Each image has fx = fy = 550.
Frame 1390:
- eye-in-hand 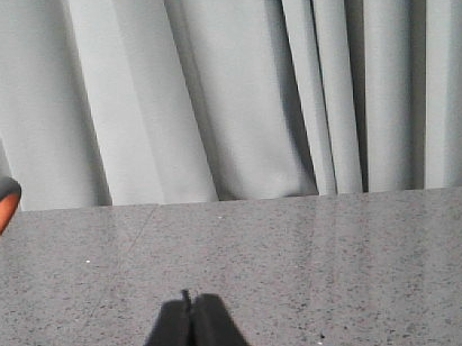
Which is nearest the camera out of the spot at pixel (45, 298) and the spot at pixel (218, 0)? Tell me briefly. Looks like the spot at pixel (45, 298).
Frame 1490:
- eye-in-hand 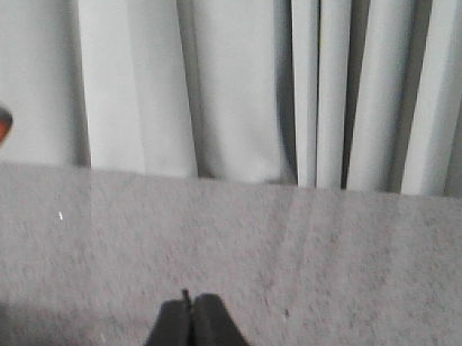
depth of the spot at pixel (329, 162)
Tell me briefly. About 634 mm from the camera.
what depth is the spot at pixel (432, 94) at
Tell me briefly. Its depth is about 589 mm.
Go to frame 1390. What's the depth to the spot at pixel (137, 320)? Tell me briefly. Its depth is about 418 mm.
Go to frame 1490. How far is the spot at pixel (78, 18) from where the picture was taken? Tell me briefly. About 613 mm from the camera.
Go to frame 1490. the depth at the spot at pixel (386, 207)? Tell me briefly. It's about 563 mm away.
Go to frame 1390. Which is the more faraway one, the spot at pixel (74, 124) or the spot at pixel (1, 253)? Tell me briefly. The more distant is the spot at pixel (74, 124).
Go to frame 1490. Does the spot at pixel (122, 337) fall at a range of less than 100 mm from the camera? No.
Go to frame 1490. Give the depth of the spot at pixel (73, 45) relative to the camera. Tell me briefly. Maybe 636 mm.
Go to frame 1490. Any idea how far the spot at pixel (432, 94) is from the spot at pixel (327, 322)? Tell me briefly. Roughly 315 mm.
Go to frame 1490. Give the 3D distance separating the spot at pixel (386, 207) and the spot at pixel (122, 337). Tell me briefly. I get 319 mm.
